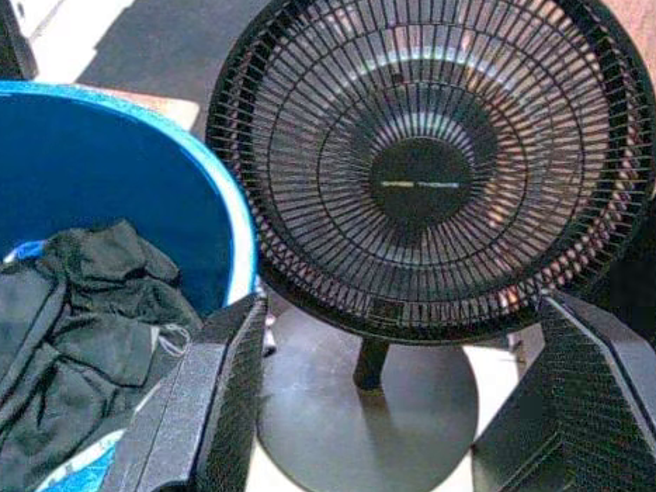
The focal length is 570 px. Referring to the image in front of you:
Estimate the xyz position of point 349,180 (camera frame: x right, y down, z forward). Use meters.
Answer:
(0.018, -0.052, 0.450)

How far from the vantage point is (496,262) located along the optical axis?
0.475 m

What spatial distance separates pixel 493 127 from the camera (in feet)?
1.364

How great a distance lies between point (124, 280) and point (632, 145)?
1.279ft

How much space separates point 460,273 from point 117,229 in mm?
284

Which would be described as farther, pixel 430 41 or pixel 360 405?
pixel 360 405

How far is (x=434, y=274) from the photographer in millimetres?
490

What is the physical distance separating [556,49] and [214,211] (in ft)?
0.840

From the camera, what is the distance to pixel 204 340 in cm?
9.1

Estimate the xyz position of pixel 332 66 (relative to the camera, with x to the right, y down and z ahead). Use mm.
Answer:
(4, -131, 412)

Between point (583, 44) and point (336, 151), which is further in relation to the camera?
point (336, 151)

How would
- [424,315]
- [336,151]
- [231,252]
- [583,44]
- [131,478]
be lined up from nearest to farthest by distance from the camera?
1. [131,478]
2. [231,252]
3. [583,44]
4. [336,151]
5. [424,315]

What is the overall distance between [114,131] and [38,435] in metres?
0.207

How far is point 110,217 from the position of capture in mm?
457

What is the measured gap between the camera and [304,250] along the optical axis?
489 millimetres

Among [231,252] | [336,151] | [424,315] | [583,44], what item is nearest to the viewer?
[231,252]

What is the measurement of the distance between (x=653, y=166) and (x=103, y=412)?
42.3 centimetres

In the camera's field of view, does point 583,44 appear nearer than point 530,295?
Yes

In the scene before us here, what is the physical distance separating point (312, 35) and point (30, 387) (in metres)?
0.304

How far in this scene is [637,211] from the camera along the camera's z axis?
42.3cm

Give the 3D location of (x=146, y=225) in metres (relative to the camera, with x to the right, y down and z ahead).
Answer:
(-0.142, -0.016, 0.450)

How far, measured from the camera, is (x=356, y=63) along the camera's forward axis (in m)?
0.408

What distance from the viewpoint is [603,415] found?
8.5cm
